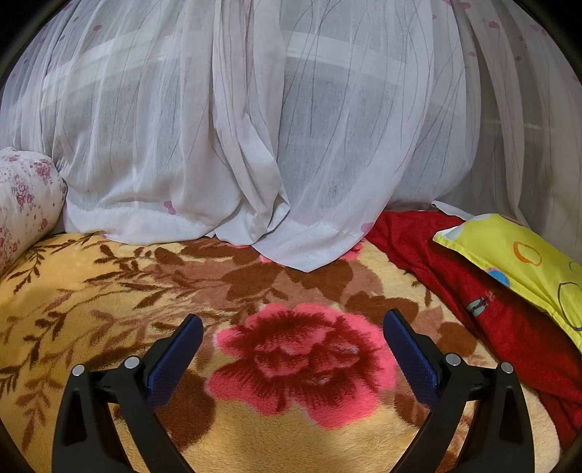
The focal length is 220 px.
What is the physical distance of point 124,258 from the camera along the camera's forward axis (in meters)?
0.332

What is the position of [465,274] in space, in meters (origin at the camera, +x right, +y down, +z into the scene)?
(0.277, 0.036, 0.281)

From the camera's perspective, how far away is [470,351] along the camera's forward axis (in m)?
0.212

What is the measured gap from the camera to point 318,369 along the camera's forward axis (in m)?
0.207

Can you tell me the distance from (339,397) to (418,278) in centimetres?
27.7

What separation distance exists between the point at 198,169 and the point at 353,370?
394 mm

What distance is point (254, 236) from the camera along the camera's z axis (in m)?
0.415

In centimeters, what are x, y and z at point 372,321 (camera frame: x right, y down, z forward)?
(10.5, 9.1, 27.4)

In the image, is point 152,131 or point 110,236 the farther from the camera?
point 110,236

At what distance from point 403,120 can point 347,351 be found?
1.289ft

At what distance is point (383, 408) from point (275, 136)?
0.441 m

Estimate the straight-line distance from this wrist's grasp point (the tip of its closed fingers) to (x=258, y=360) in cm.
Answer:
11.6

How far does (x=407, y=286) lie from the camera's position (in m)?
0.348

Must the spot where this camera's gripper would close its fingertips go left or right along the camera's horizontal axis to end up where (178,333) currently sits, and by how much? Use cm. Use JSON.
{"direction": "left", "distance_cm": 5.1}

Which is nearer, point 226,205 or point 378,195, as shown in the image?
point 378,195

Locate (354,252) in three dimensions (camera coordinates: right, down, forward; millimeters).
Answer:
(118, 0, 418)

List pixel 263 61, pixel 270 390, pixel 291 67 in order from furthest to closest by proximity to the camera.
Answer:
pixel 291 67, pixel 263 61, pixel 270 390

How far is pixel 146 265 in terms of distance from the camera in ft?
1.085

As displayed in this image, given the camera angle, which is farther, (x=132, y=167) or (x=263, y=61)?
(x=132, y=167)

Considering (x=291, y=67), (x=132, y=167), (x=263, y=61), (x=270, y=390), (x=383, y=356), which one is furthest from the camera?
(x=132, y=167)

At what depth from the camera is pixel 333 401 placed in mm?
173

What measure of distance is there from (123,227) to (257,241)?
12.38 inches

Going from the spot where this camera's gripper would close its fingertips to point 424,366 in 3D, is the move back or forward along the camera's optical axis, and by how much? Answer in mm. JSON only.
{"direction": "back", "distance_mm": 67}

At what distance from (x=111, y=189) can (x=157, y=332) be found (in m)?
0.398

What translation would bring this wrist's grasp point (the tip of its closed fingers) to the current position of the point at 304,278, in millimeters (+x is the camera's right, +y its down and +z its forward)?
(17, 5, 227)

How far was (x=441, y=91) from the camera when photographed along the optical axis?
336mm

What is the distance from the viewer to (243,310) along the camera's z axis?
276mm
